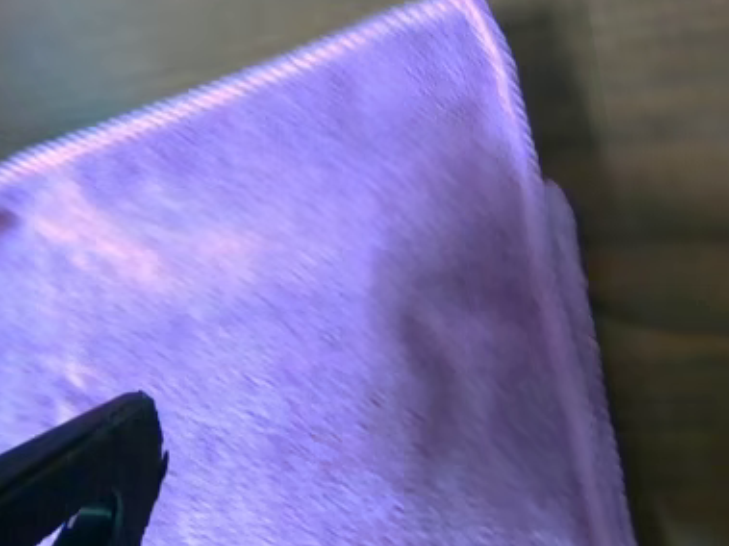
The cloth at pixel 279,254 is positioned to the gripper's left.
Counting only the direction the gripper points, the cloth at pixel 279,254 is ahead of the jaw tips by 8.4 centimeters.
